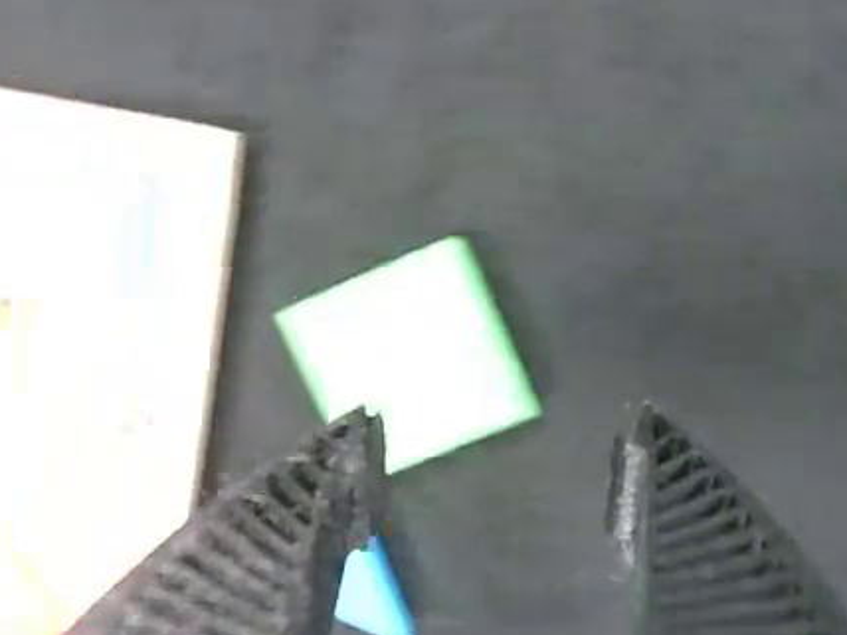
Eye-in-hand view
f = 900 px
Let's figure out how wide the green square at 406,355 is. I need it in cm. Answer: Looks like 3.8cm.
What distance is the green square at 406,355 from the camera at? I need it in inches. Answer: Approximately 6.4in.
